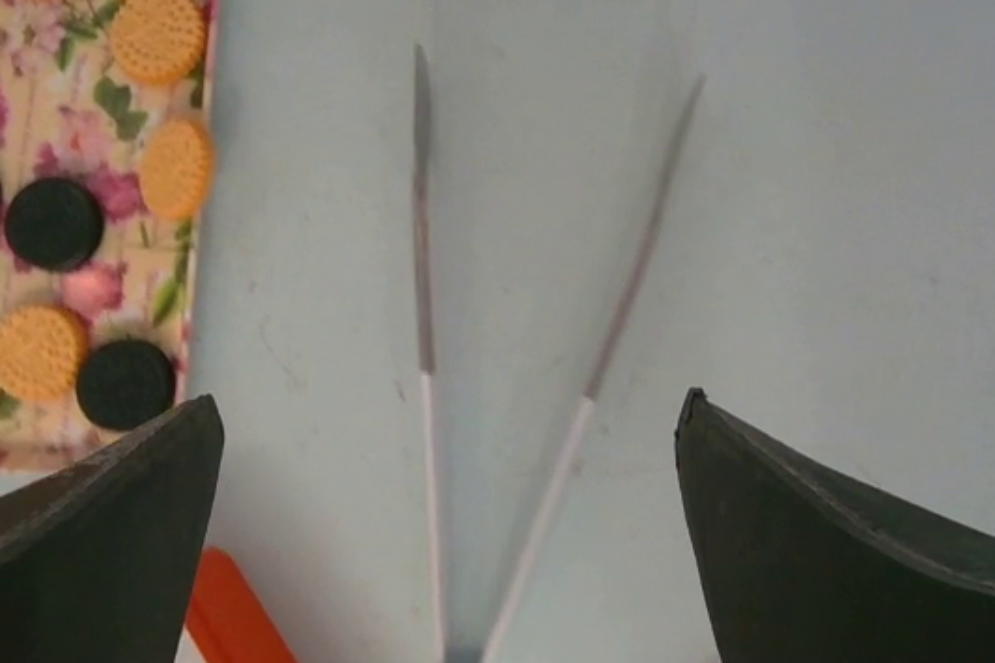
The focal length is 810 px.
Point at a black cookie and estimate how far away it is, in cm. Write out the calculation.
Location: (126, 381)
Edges: (80, 406), (170, 361)
Size in pixels = √((170 − 80)² + (406 − 361)²) = 101 px
Physical size ≈ 4.9 cm
Distance = focal length × physical size ÷ size in pixels = 810 × 4.9 ÷ 101 = 39.3 cm
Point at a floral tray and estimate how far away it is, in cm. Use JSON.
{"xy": [21, 96], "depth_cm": 40.8}
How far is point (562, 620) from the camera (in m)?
0.36
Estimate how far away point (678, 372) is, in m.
0.36
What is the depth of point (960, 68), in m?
0.36
